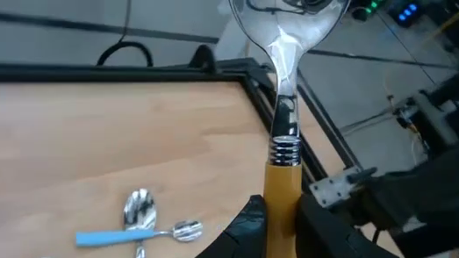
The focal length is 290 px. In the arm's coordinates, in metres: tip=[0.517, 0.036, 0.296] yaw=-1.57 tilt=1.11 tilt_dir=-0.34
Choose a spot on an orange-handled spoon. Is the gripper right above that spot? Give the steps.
Orange-handled spoon: at (282, 132)
Spot straight below the gripper: (273, 209)
Error right in the picture: about -0.015 m (measured in the arm's xy plane; from this camera angle, the point appears right of the landing spot)
Error up in the picture: about 0.013 m
Picture right, in the arm's axes = (cos(yaw), sin(yaw)) = (cos(-1.57), sin(-1.57)) = (0.001, -1.000)
Picture up, in the arm's axes = (-sin(yaw), cos(yaw)) = (1.000, 0.001)
Move = error right * picture right + error up * picture up = -0.015 * (0.001, -1.000) + 0.013 * (1.000, 0.001) = (0.013, 0.015) m
New position = tip + move = (0.517, 0.036) + (0.013, 0.015) = (0.530, 0.051) m
Length of the move = sqrt(0.013^2 + 0.015^2) = 0.01985 m
Lined up (within 0.02 m)? 0.01985 < 0.02, so yes
